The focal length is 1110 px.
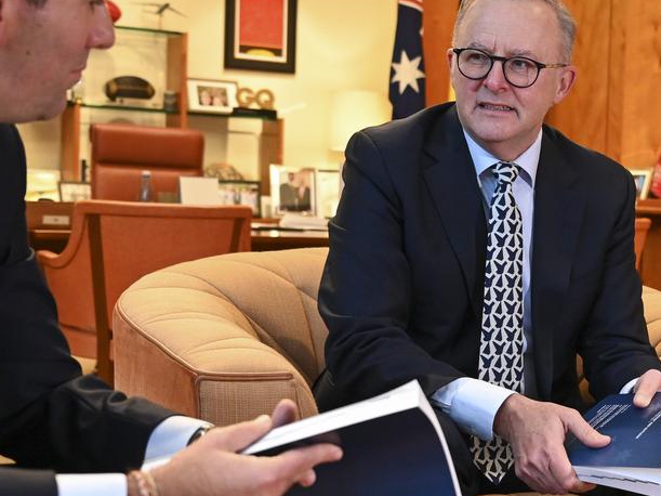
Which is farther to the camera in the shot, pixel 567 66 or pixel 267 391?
pixel 567 66

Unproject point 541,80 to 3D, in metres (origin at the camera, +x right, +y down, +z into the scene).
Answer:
(0.39, -0.31, 2.10)

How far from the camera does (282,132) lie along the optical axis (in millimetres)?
7799

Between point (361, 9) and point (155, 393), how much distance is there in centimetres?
653

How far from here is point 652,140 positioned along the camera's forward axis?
6.50 meters

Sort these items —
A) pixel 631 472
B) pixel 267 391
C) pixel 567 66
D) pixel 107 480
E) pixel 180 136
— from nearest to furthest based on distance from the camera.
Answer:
pixel 107 480
pixel 631 472
pixel 267 391
pixel 567 66
pixel 180 136

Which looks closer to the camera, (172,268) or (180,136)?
(172,268)

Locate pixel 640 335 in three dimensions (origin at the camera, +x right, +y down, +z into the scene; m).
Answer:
(0.59, 0.16, 2.18)

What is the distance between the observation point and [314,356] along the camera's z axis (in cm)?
246

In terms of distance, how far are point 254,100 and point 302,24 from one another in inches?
27.6

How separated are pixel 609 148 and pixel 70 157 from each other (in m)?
3.29

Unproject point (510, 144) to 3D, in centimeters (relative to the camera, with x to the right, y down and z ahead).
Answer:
(34, -20, 214)

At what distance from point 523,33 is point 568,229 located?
38cm

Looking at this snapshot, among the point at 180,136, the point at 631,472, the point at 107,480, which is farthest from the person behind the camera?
the point at 180,136

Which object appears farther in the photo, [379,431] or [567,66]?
[567,66]

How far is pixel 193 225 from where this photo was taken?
11.9 feet

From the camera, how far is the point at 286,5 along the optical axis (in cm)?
785

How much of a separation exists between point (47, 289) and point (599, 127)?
5710 mm

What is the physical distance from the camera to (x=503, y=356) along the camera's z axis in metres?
2.09

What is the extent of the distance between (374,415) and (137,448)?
39 centimetres

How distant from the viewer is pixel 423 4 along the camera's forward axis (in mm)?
7442

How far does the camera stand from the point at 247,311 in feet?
7.83

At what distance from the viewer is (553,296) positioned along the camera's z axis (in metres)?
2.11
